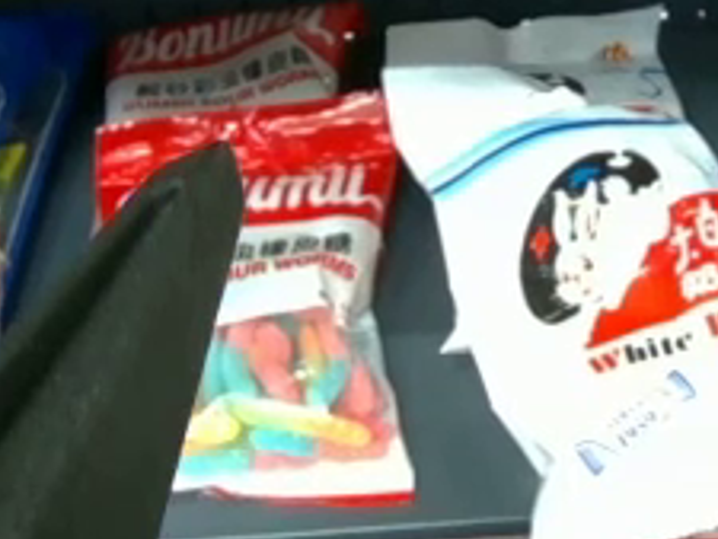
Q1. Let me know the depth of the point at [126, 269].
A1. 109 mm

Q2. Camera distance of the point at [285, 30]?
A2. 503 mm

Q3. From the camera, how far is the point at [94, 314]?
A3. 104 mm

Q4. Which sits closer to the camera, the point at [307, 43] or the point at [652, 339], in this frame?
A4. The point at [652, 339]

Q5. the depth at the point at [71, 212]?
A5. 486 mm

Q6. Work out how far the point at [263, 164] is from the camera's viewpoint.
A6. 443 mm

